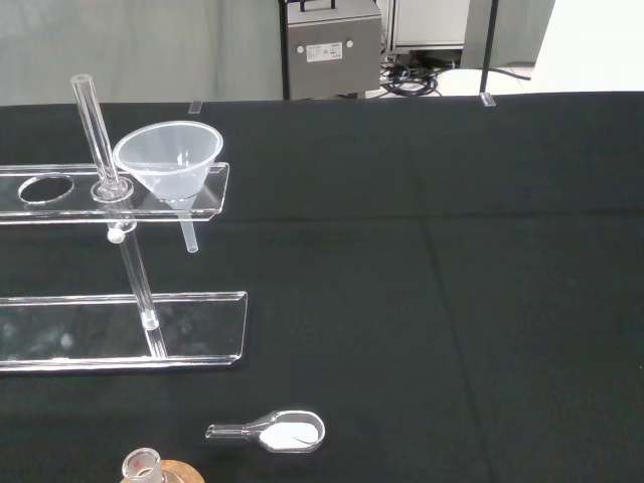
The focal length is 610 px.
1. Which is the more faraway one, the funnel at (169, 160) or the point at (611, 121)?
The point at (611, 121)
2. How far apart, point to point, are the point at (577, 55) and the funnel at (169, 160)? A rough figure will do.
About 1.27 m
3. What distance separates the point at (577, 55) from the camera? A rough figure will do.
About 1.50 m
4. Estimate depth: the point at (83, 242). A rough figure will do.
About 0.77 m
5. Relative to the point at (468, 452), how far back does the point at (295, 342) sit? A rough figure will do.
About 0.10 m
6. Report the point-to-point distance between the point at (70, 144) and the point at (468, 452). A rough figure will do.
About 0.73 m
7. Tell me the distance from the viewpoint to the point at (29, 158). A rough figure will do.
About 0.92 m
